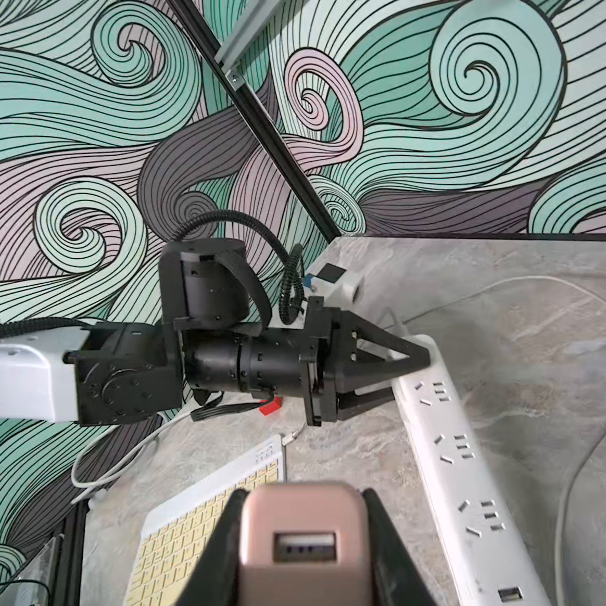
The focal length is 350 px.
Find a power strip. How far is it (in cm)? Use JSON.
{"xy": [456, 465], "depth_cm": 23.2}
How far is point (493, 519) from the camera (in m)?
0.203
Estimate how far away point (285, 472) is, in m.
0.406
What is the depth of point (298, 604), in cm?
7.0
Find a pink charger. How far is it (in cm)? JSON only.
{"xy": [305, 546], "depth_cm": 7.5}
